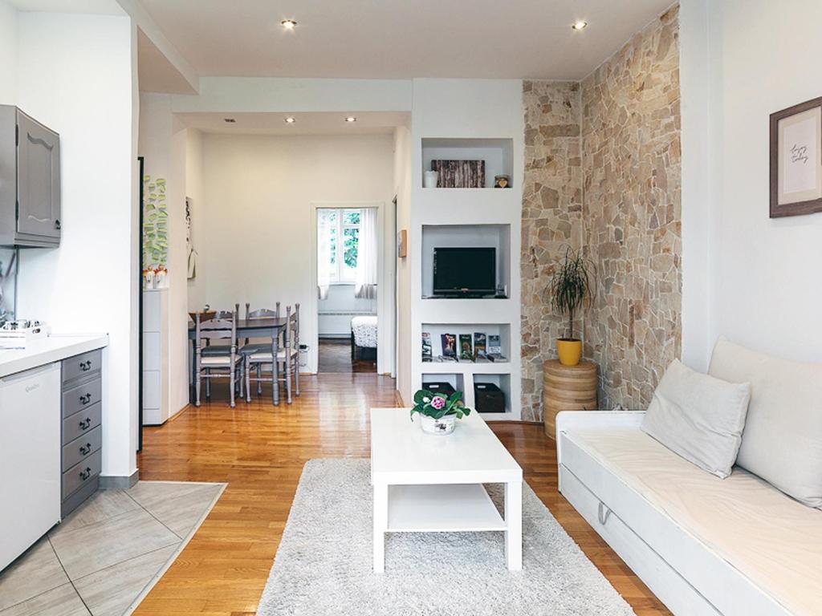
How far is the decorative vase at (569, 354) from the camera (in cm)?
422.7
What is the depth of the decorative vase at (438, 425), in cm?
272.7
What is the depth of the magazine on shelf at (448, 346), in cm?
508.2
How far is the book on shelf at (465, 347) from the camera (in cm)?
508.6
